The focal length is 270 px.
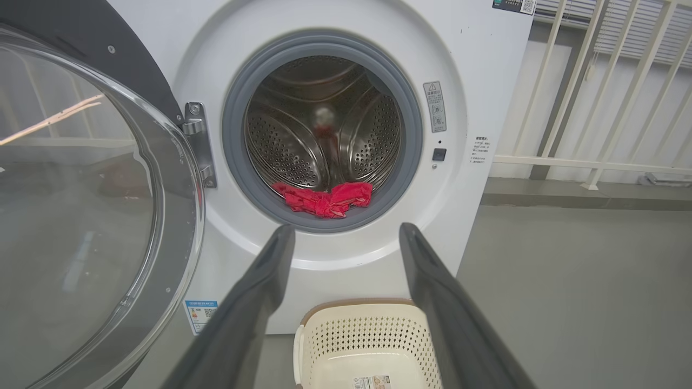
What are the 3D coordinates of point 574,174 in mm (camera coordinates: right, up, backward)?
(1389, 209, -1559)

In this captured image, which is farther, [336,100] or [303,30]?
[336,100]

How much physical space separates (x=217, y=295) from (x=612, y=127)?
1992 mm

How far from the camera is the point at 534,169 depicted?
1.61 m

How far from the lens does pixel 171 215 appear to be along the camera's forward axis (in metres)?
0.31

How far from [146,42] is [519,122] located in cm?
161.5

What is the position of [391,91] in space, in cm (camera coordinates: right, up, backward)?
(7.0, 18.3, -40.7)

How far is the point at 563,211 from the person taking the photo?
4.512ft

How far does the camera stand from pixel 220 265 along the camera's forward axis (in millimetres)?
506

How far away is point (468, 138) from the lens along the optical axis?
0.43 metres

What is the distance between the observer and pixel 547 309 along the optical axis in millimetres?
761

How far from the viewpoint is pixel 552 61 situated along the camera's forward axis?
1297 mm

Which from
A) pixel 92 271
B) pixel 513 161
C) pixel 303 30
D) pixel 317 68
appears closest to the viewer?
pixel 92 271

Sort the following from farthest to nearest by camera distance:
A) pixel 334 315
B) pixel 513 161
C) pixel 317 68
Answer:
pixel 513 161
pixel 317 68
pixel 334 315

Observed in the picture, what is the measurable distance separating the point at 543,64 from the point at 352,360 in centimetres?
150.2

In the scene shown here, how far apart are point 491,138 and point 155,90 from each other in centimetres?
48.5

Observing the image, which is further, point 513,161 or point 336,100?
point 513,161

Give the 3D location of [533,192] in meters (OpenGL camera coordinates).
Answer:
(1.022, 0.090, -1.417)

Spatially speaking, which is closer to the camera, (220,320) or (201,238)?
(220,320)

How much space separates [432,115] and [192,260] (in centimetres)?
40.0

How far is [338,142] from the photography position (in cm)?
78.0

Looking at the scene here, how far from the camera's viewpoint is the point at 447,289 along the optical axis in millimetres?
72

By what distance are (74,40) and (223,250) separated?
359 mm
